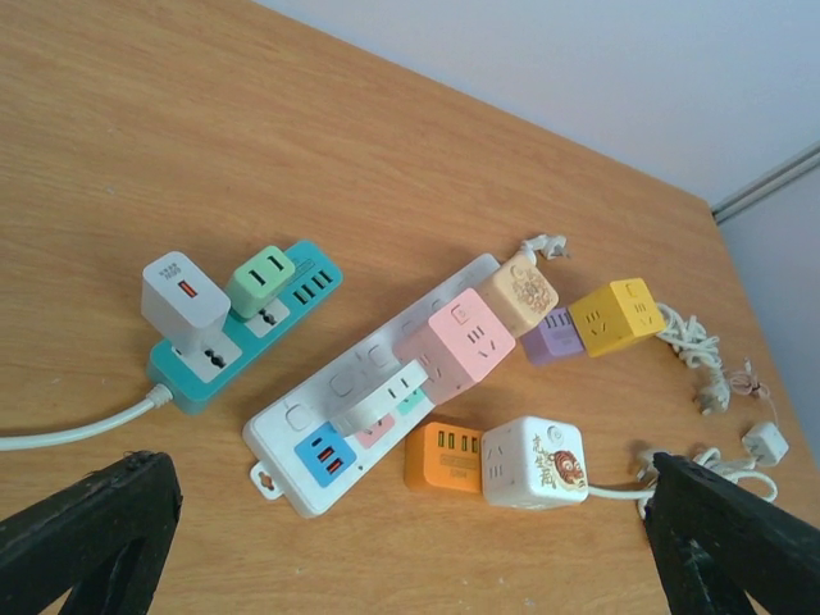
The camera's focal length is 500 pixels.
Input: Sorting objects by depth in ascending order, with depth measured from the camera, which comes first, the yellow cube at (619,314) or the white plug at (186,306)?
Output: The white plug
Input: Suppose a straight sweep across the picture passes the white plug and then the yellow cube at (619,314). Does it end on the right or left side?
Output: Right
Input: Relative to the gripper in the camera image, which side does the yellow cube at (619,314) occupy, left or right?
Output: Right
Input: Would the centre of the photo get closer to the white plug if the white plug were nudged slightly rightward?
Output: Yes
